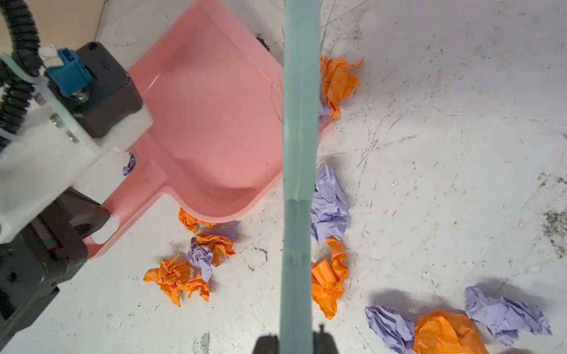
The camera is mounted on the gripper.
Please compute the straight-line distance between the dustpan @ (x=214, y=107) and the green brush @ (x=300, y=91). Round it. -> 22 cm
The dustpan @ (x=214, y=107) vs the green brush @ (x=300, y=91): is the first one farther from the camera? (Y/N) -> Y
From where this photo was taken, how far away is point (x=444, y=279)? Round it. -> 25 cm
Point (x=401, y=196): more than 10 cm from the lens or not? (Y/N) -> Y
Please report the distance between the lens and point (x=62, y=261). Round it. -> 18 cm
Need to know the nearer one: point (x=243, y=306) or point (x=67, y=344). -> point (x=243, y=306)
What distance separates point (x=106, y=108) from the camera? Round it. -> 17 cm
